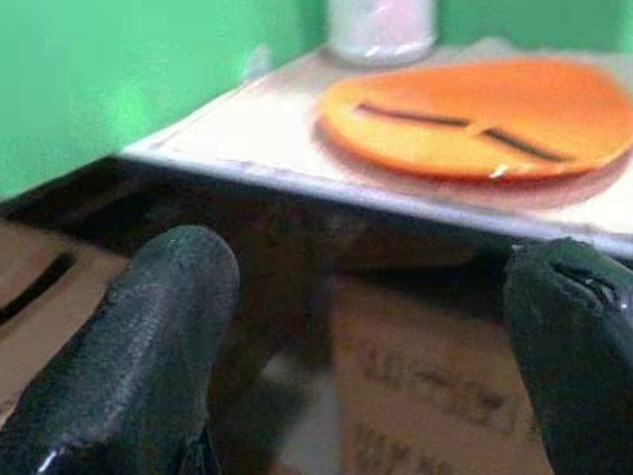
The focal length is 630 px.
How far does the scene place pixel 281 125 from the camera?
19.65 inches

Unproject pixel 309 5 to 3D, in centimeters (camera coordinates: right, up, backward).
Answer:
(-0.7, 23.7, -63.1)

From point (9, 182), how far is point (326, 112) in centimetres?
23.2

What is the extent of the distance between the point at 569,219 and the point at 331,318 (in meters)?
0.357

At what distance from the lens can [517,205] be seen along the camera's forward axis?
1.212ft

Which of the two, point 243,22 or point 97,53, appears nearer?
point 97,53

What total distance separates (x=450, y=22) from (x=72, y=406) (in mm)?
665

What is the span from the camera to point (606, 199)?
37.1 centimetres

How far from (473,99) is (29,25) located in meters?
0.333

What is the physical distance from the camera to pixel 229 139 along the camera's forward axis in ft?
1.593

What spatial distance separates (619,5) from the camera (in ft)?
1.870

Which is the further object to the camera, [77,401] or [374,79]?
[374,79]

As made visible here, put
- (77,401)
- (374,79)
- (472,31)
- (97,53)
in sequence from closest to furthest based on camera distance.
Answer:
(77,401) → (97,53) → (374,79) → (472,31)

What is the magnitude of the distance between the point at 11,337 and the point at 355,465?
0.431m

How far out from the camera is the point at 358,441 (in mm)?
761

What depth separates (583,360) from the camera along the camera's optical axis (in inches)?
3.01

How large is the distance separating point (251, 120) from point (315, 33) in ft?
0.616

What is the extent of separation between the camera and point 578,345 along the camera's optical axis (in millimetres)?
77

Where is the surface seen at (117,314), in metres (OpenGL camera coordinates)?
(-0.023, -0.009, -0.073)

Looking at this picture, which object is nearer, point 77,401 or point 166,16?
point 77,401

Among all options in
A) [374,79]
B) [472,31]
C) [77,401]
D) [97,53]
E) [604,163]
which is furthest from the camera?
[472,31]

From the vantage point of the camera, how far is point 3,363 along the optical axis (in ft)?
1.830

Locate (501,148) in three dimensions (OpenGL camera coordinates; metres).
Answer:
(0.126, 0.061, -0.426)
